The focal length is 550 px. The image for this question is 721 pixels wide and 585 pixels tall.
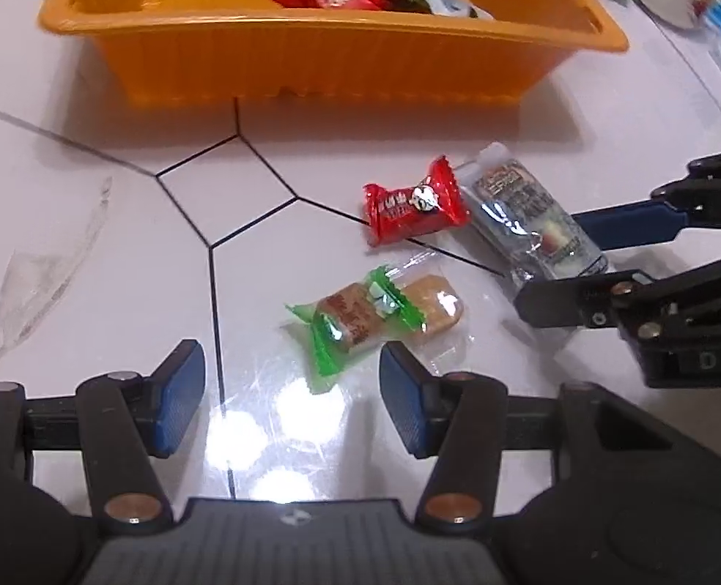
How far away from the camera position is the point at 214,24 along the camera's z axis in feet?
0.60

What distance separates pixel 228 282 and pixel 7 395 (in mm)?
129

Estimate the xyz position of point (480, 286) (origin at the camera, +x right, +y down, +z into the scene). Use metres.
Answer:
(0.051, -0.002, 0.230)

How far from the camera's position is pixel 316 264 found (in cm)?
22.0

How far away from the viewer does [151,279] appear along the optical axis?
202 mm

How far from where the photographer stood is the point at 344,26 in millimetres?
195

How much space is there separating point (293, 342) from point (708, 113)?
35.7 cm

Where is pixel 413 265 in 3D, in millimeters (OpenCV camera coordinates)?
(22, -11, 226)

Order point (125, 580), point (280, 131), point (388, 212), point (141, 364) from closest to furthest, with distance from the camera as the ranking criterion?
1. point (125, 580)
2. point (141, 364)
3. point (388, 212)
4. point (280, 131)

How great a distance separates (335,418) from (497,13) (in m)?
0.27

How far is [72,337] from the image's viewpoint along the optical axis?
18.4 cm

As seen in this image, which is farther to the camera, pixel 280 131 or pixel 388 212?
pixel 280 131

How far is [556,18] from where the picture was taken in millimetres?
267

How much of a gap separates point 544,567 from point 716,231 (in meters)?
0.31

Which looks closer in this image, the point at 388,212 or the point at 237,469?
the point at 237,469

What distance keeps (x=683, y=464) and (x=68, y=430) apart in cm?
10.1

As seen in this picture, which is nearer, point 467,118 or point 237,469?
point 237,469

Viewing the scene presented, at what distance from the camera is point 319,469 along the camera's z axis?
0.599 ft

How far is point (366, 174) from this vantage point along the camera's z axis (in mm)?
246

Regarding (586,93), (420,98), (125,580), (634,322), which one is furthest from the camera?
(586,93)

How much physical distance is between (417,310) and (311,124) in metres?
0.11

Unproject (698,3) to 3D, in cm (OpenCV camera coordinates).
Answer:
(30.7, -23.5, 36.1)

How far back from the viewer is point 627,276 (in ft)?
0.56
